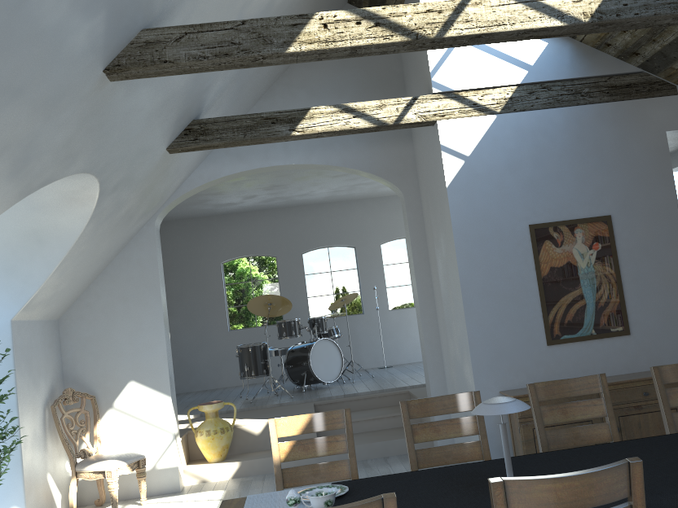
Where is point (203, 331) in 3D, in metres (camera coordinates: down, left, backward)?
(1.32, 2.31, -12.37)

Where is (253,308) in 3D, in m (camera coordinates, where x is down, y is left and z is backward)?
(0.75, 1.18, -10.04)

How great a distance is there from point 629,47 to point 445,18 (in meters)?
2.64

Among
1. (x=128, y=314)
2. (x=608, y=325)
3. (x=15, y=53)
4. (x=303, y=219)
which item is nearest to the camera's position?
(x=15, y=53)

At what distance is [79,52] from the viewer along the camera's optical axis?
12.5ft

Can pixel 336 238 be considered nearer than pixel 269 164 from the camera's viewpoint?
No

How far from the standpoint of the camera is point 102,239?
651cm

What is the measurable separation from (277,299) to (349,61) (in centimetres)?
363

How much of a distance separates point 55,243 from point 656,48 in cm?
525

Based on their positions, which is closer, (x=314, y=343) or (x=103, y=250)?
(x=103, y=250)

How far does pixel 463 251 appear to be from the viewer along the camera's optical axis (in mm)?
6190

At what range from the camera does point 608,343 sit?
619 cm

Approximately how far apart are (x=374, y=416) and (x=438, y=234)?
2.53 meters

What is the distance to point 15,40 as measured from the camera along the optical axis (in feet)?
10.8

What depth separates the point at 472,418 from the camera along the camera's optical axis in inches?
162

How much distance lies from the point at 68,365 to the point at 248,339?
5346 mm

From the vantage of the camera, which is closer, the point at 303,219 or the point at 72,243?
the point at 72,243

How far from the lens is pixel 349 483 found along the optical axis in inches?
135

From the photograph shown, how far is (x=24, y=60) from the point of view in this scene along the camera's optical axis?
11.3 feet

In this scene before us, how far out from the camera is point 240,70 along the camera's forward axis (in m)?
6.29

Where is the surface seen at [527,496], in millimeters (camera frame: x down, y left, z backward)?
(710, -553, -2130)

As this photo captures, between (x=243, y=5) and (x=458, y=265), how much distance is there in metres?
2.74

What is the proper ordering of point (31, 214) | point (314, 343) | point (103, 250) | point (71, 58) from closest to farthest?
1. point (71, 58)
2. point (31, 214)
3. point (103, 250)
4. point (314, 343)
